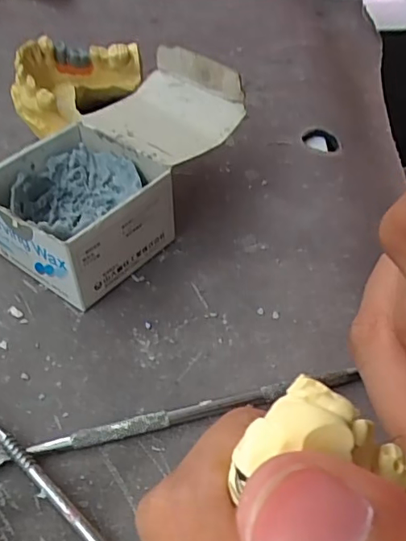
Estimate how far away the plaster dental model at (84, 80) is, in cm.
26.8
